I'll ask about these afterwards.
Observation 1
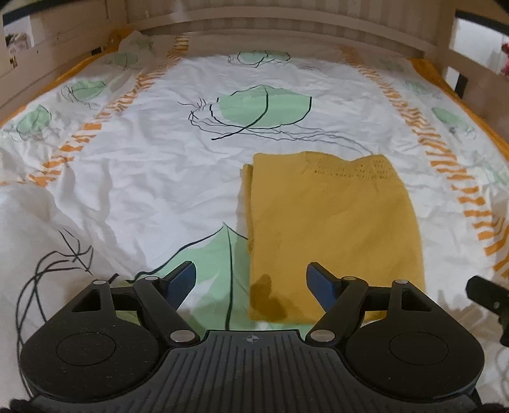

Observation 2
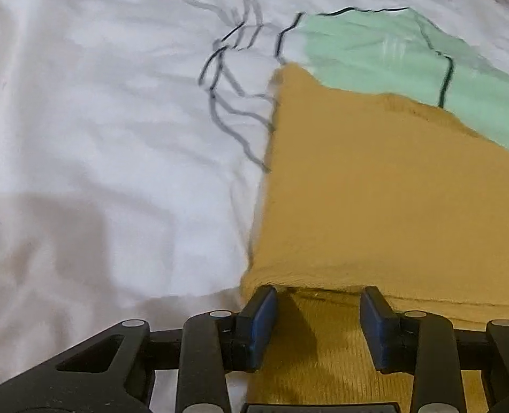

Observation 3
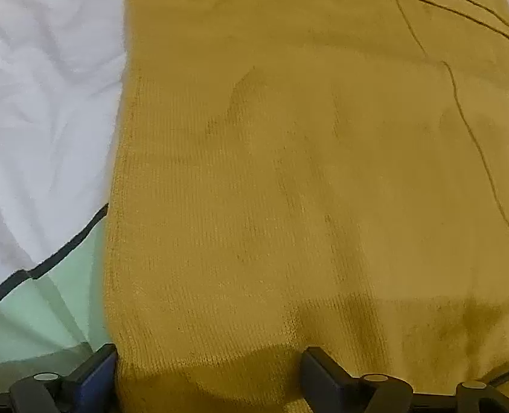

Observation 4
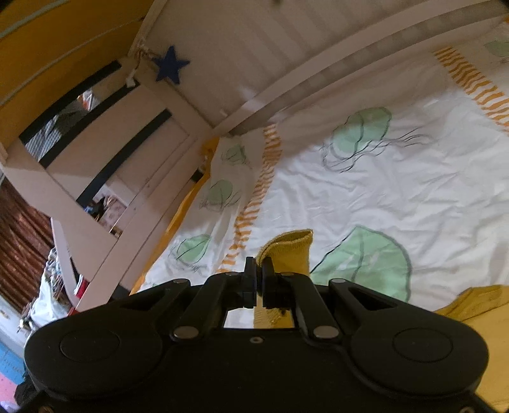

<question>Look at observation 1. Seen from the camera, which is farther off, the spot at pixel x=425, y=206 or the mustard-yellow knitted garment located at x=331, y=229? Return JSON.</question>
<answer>{"value": "spot at pixel x=425, y=206"}</answer>
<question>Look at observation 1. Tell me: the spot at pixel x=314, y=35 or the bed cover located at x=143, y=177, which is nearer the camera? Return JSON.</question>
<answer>{"value": "bed cover located at x=143, y=177"}</answer>
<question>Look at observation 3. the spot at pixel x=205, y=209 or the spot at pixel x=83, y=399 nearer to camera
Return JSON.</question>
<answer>{"value": "spot at pixel x=83, y=399"}</answer>
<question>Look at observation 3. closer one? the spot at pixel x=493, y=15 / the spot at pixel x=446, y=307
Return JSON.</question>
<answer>{"value": "spot at pixel x=446, y=307"}</answer>
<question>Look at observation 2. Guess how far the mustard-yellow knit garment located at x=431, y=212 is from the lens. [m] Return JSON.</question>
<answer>{"value_m": 0.191}</answer>
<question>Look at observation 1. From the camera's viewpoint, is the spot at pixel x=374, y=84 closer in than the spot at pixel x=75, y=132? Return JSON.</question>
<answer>{"value": false}</answer>
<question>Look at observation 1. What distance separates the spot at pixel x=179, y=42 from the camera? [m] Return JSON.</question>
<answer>{"value_m": 0.974}</answer>
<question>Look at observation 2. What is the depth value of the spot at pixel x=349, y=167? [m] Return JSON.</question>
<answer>{"value_m": 0.199}</answer>
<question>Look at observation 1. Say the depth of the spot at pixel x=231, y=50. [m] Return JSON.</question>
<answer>{"value_m": 0.943}</answer>
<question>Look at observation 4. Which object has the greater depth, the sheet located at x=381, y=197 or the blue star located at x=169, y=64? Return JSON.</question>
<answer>{"value": "blue star"}</answer>
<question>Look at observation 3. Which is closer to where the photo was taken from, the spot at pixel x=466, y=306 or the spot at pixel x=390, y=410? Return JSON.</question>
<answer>{"value": "spot at pixel x=390, y=410"}</answer>
